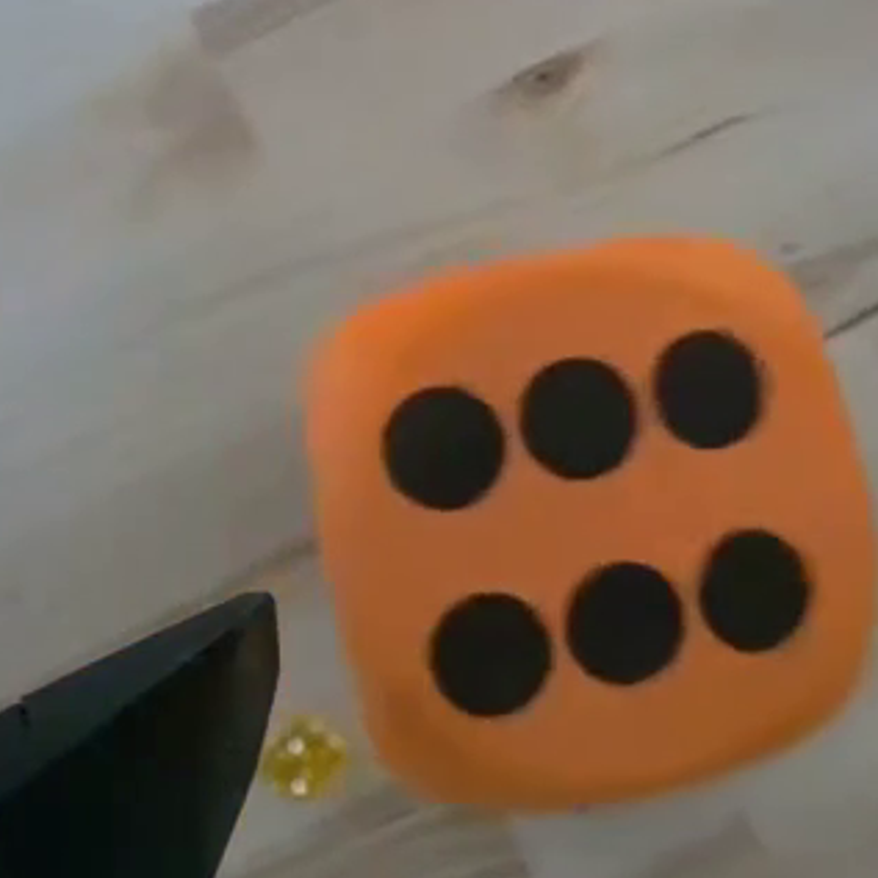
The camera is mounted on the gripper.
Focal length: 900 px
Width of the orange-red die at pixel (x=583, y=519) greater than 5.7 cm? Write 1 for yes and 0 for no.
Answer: 1
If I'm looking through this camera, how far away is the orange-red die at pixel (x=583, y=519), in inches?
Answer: 4.9 in or so.
